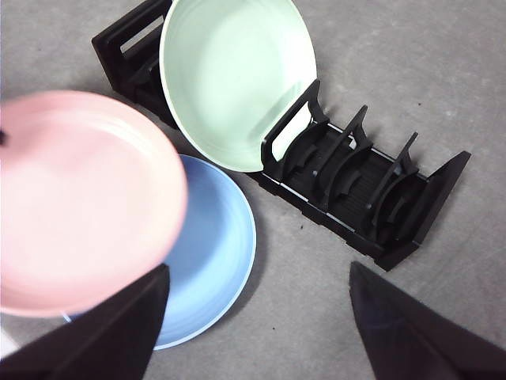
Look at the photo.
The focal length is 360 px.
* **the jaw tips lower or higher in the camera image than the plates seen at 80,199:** lower
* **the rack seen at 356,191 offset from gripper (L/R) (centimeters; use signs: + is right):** 10.9
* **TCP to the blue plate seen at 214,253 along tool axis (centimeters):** 21.1
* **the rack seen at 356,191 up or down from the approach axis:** down
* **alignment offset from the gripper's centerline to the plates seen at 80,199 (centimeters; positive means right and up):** (-16.2, -5.4)
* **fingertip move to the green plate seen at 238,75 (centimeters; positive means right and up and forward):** (-2.3, 4.7, 29.8)
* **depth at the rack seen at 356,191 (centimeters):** 40.1
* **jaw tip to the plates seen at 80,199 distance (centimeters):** 25.9
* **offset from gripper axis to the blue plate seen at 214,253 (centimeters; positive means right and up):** (-4.6, -12.1)
